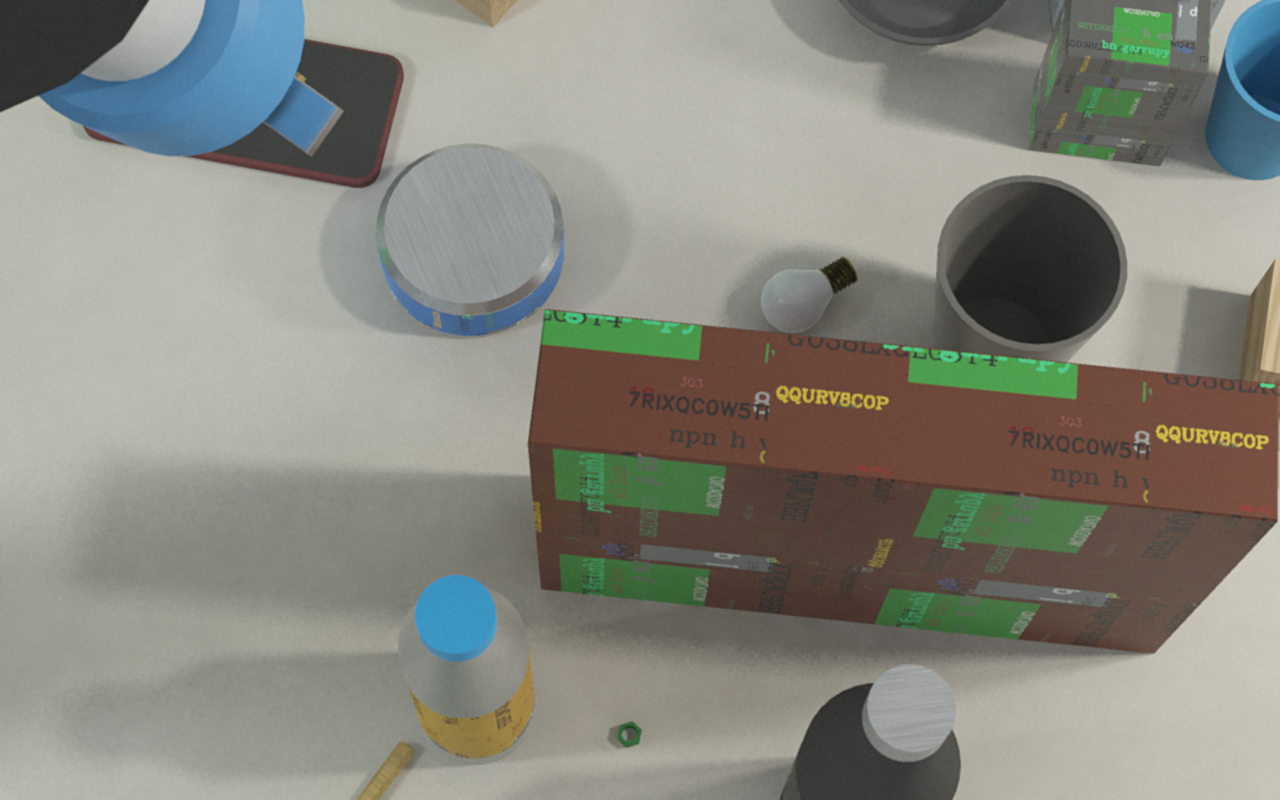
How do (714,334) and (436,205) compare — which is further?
(436,205)

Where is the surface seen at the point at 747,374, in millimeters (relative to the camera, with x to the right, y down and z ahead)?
(39, -9, 865)

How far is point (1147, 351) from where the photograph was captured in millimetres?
1088

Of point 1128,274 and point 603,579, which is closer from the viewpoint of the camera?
point 603,579

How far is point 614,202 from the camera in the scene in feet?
3.641

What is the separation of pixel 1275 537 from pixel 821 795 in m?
0.300

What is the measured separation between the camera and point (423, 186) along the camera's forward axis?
1.073 meters

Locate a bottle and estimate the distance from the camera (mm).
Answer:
(468, 670), 894 mm

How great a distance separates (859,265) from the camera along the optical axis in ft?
3.612

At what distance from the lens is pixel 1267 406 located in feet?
2.833

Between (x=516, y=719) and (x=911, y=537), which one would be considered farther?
(x=516, y=719)

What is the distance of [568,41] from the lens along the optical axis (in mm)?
1138

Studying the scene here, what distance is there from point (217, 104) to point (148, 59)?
1.14 inches

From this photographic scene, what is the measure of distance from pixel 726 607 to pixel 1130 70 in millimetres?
296

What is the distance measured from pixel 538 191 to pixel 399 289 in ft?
0.254

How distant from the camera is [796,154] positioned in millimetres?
1120

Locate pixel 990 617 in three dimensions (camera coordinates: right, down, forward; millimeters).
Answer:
(150, 93, 1011)

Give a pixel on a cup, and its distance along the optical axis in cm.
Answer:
(1026,270), 106.5 cm

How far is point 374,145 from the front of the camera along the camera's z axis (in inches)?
43.65
